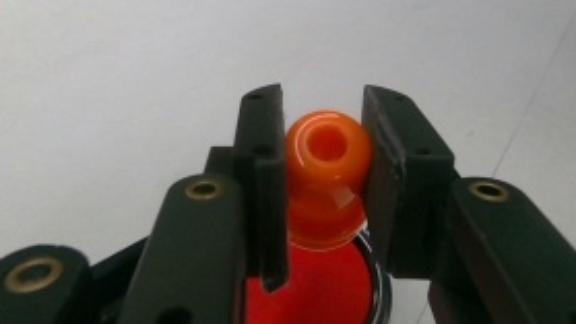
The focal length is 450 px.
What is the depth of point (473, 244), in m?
0.066
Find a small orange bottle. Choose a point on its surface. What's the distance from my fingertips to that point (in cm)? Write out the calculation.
Where the fingertips would meet: at (310, 147), depth ≈ 10.8 cm
Small orange bottle: at (329, 153), depth ≈ 10.2 cm
Forward = object depth − fingertip depth = 10.2 − 10.8 = -0.6 cm
Right of the fingertips ≈ 0.4 cm
Down from the fingertips ≈ 0.2 cm
Straight-line distance = √(forward² + right² + down²) = √((-0.6)² + 0.4² + 0.2²) = 0.7 cm
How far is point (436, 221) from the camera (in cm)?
8.2
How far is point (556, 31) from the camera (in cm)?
27.5
